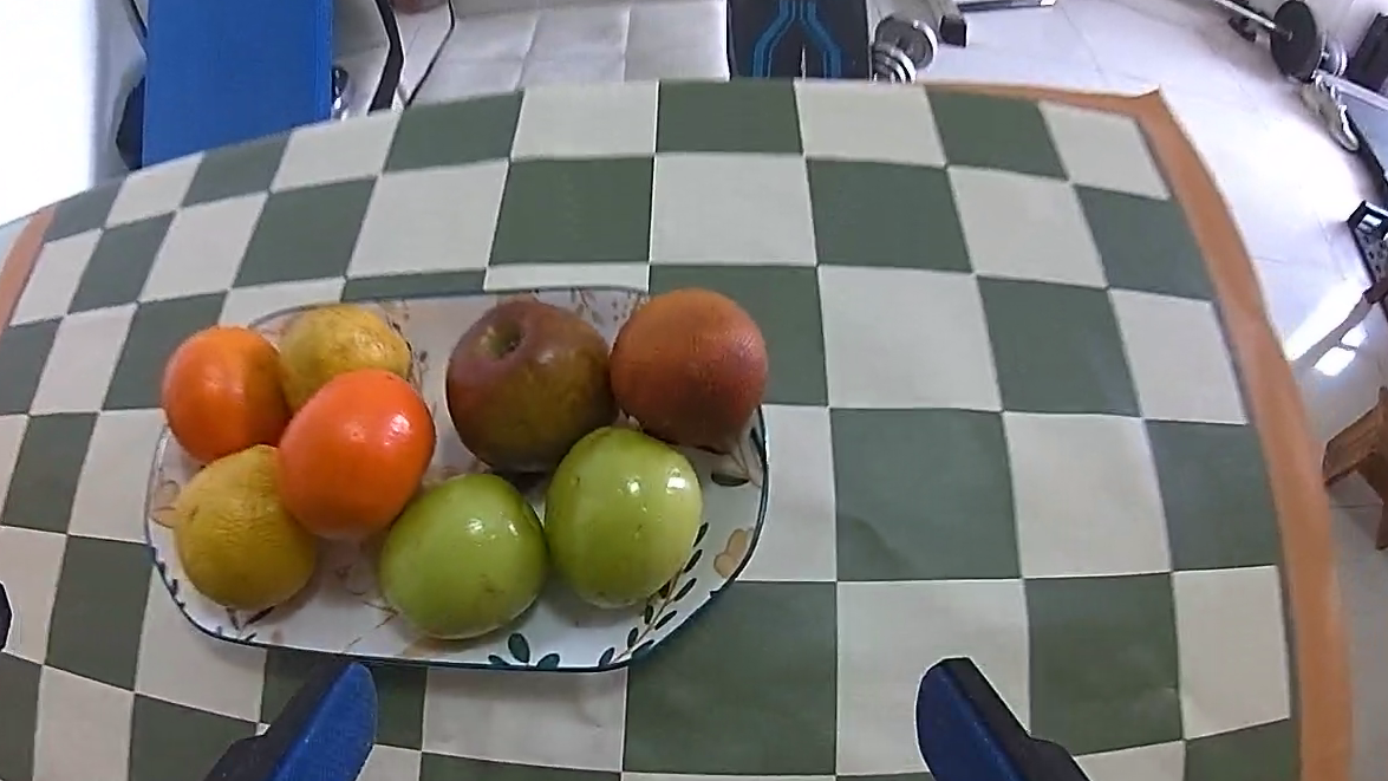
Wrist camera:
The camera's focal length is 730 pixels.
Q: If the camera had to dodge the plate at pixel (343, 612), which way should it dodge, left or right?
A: Right.
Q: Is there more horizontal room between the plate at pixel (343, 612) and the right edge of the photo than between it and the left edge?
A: Yes.
